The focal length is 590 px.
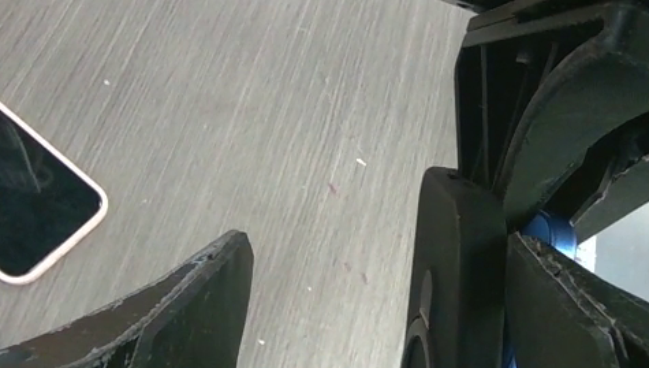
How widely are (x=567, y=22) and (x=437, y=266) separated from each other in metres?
0.077

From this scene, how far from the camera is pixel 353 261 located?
445mm

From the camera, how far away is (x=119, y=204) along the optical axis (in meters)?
0.411

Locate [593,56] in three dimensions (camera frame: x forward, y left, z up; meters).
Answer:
(0.100, -0.048, 0.023)

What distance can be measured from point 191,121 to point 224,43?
0.244 feet

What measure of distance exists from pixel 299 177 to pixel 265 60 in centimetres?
10.2

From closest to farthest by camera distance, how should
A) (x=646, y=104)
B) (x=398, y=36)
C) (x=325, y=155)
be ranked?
(x=646, y=104)
(x=325, y=155)
(x=398, y=36)

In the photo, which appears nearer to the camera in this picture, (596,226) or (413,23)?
(596,226)

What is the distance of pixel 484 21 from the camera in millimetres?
167

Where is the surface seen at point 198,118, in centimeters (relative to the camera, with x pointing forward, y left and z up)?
(44.9, 9.1, 4.9)

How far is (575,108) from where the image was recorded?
120 millimetres

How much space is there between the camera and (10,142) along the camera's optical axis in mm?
396

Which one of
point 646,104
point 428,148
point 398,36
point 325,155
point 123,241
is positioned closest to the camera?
point 646,104

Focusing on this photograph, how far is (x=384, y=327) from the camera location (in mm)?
435

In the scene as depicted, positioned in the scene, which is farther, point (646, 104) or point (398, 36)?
point (398, 36)

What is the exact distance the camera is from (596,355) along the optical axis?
80 mm

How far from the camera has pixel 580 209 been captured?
152 millimetres

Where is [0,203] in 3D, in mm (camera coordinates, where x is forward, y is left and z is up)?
(382, 194, -11)

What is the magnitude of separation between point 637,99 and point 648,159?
0.030 meters

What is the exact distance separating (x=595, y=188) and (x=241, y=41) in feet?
1.245

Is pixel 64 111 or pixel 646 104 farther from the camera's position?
pixel 64 111

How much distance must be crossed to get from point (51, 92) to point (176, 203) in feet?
0.371

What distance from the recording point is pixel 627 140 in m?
0.136
